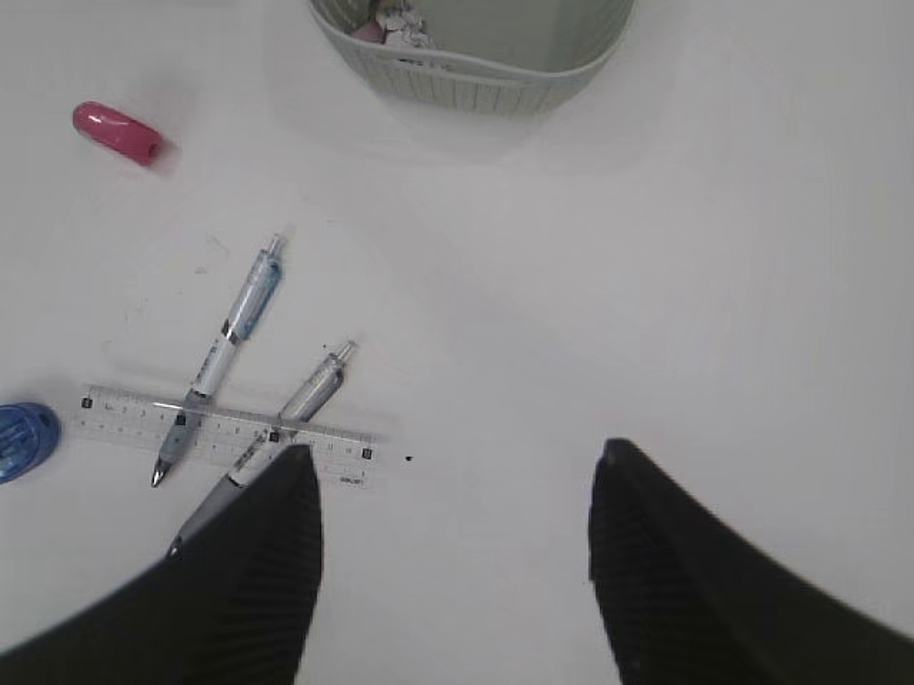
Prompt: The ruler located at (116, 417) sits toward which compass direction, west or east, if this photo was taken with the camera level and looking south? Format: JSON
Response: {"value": "east"}

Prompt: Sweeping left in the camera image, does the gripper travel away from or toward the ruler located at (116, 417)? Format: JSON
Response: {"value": "toward"}

